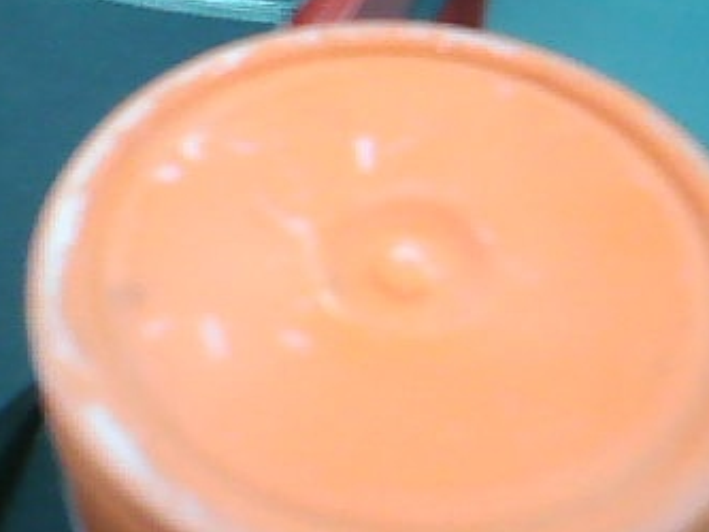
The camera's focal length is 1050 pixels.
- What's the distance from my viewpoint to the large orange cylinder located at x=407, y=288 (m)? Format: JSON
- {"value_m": 0.081}
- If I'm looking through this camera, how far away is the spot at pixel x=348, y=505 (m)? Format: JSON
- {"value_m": 0.069}
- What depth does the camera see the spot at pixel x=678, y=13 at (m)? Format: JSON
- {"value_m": 2.624}
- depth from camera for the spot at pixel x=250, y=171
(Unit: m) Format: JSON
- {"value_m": 0.086}
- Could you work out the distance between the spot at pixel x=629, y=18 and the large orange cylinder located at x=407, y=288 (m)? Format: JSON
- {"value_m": 2.685}
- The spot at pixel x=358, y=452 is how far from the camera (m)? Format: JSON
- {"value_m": 0.072}
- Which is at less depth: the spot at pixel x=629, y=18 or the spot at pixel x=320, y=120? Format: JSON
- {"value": "spot at pixel x=320, y=120"}
